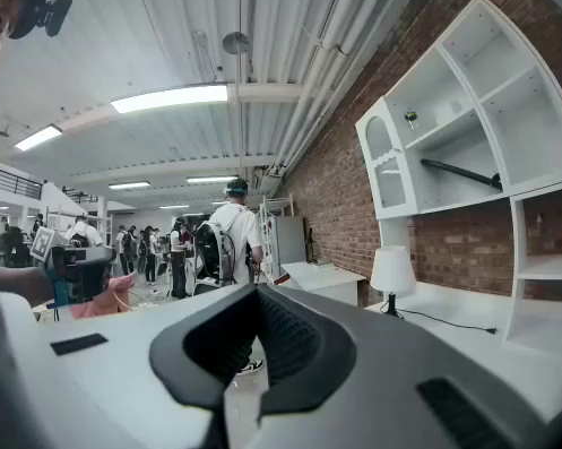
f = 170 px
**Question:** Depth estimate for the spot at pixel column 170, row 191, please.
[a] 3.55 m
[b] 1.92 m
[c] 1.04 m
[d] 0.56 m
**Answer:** [a] 3.55 m

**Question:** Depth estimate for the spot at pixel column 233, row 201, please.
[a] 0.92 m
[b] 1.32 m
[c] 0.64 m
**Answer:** [b] 1.32 m

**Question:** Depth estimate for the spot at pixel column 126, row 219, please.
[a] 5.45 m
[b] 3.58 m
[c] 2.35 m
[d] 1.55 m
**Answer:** [b] 3.58 m

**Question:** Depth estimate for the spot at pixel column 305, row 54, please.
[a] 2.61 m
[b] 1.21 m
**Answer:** [b] 1.21 m

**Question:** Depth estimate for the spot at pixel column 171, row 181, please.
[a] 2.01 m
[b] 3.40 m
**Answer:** [b] 3.40 m

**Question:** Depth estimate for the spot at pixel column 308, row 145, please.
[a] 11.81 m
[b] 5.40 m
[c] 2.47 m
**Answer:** [c] 2.47 m

